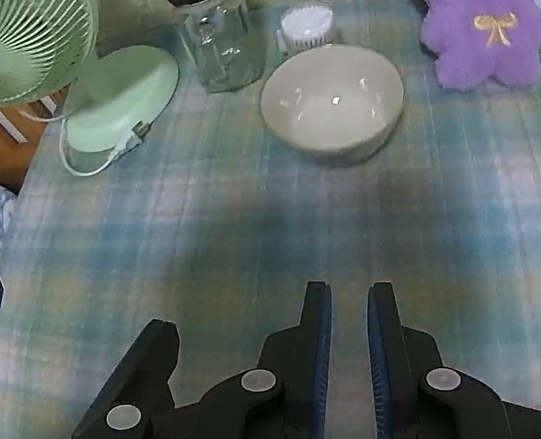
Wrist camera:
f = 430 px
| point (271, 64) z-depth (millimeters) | 487 |
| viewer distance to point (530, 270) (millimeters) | 306 |
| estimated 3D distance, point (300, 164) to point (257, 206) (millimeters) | 59 |
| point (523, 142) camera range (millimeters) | 360 |
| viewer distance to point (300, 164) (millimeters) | 411 |
